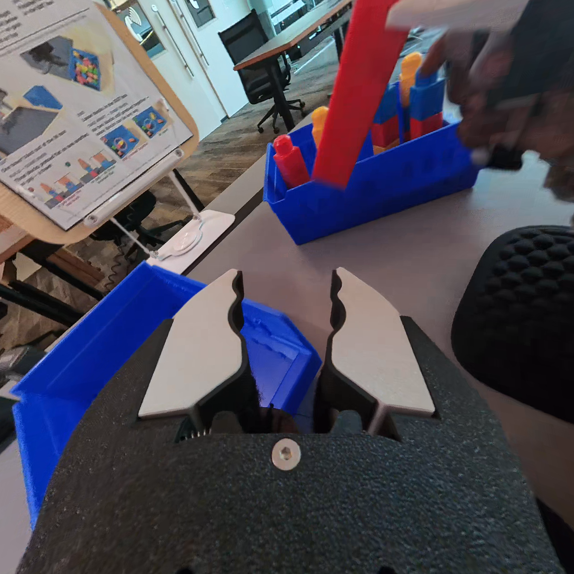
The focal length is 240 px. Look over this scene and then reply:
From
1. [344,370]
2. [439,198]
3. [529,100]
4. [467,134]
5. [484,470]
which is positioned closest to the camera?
[484,470]

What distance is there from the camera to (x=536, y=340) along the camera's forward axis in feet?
0.623

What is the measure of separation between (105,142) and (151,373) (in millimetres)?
494

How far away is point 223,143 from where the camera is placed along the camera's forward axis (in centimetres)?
368.9

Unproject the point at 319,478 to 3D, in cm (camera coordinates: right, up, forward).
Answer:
(0.6, -3.7, 4.6)

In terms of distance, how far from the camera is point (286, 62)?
2624mm

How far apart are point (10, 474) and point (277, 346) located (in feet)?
1.435

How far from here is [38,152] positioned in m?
0.359

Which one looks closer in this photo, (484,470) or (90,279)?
(484,470)

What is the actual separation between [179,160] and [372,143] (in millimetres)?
361

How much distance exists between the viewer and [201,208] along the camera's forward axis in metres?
2.077

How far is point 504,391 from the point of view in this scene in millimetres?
189

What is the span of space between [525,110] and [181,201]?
3.206m

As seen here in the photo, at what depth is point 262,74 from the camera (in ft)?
8.810

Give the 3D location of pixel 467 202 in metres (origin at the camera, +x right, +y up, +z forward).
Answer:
(0.241, 0.113, 0.322)

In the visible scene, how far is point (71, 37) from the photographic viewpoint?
357 mm

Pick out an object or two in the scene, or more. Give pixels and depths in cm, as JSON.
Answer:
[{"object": "grey table", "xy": [388, 264], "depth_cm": 31.1}, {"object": "stand", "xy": [84, 124], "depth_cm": 38.0}]

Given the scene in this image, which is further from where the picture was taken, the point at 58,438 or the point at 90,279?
the point at 90,279
